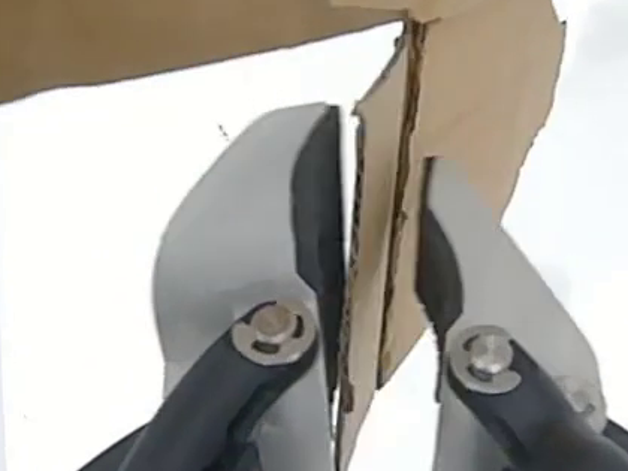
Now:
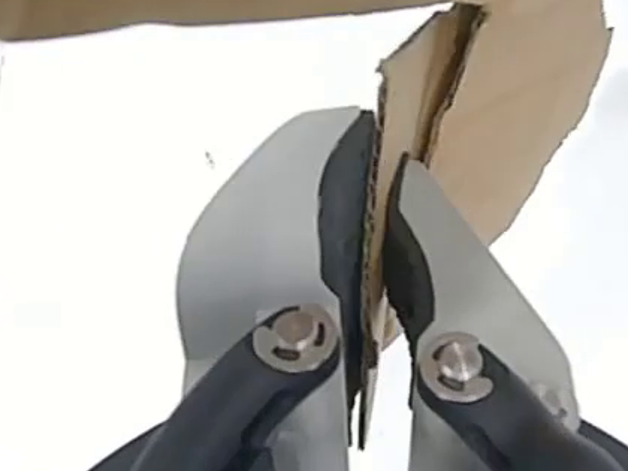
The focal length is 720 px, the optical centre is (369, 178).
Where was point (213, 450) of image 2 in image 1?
on the gripper
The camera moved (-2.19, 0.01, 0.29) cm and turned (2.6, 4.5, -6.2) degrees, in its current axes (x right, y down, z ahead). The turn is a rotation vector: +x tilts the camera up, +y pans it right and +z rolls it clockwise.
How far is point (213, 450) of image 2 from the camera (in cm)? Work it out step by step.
Match in image 1: it moves with the camera, so can't triangulate
Depth by eye ≈ 7.9 cm
